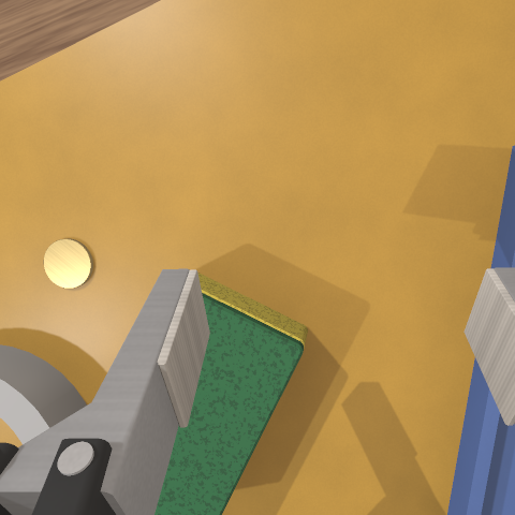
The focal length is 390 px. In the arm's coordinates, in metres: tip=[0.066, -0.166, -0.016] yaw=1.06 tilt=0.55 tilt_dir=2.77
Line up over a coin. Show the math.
Coin: at (68, 263)
Where the gripper would land: (337, 266)
Gap right in the picture ≈ -0.126 m
Gap up in the picture ≈ 0.002 m
Picture right, in the arm's axes = (cos(yaw), sin(yaw)) = (cos(1.06), sin(1.06)) = (0.489, 0.872)
Picture up, in the arm's axes = (-sin(yaw), cos(yaw)) = (-0.872, 0.489)
Move = gap right · picture right + gap up · picture up = -0.126 · (0.489, 0.872) + 0.002 · (-0.872, 0.489) = (-0.063, -0.109) m
Target = tip + move = (0.066, -0.166) + (-0.063, -0.109) = (0.003, -0.275) m
Distance to move = √((-0.063)² + (-0.109)²) = 0.126 m
Already lined up (within 0.02 m)? 0.126 ≥ 0.02, so no
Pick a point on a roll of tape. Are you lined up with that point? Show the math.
Roll of tape: at (17, 387)
Where the gripper would land: (337, 266)
Gap right in the picture ≈ -0.137 m
Gap up in the picture ≈ -0.050 m
Picture right, in the arm's axes = (cos(yaw), sin(yaw)) = (cos(1.06), sin(1.06)) = (0.489, 0.872)
Picture up, in the arm's axes = (-sin(yaw), cos(yaw)) = (-0.872, 0.489)
Move = gap right · picture right + gap up · picture up = -0.137 · (0.489, 0.872) + (-0.050) · (-0.872, 0.489) = (-0.023, -0.144) m
Target = tip + move = (0.066, -0.166) + (-0.023, -0.144) = (0.043, -0.310) m
Distance to move = √((-0.023)² + (-0.144)²) = 0.146 m
Lined up (within 0.02 m)? 0.146 ≥ 0.02, so no
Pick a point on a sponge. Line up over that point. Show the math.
Sponge: at (230, 399)
Where the gripper would land: (337, 266)
Gap right in the picture ≈ -0.042 m
Gap up in the picture ≈ -0.049 m
Picture right, in the arm's axes = (cos(yaw), sin(yaw)) = (cos(1.06), sin(1.06)) = (0.489, 0.872)
Picture up, in the arm's axes = (-sin(yaw), cos(yaw)) = (-0.872, 0.489)
Move = gap right · picture right + gap up · picture up = -0.042 · (0.489, 0.872) + (-0.049) · (-0.872, 0.489) = (0.022, -0.061) m
Target = tip + move = (0.066, -0.166) + (0.022, -0.061) = (0.088, -0.227) m
Distance to move = √(0.022² + (-0.061)²) = 0.065 m
Already lined up (within 0.02 m)? 0.065 ≥ 0.02, so no
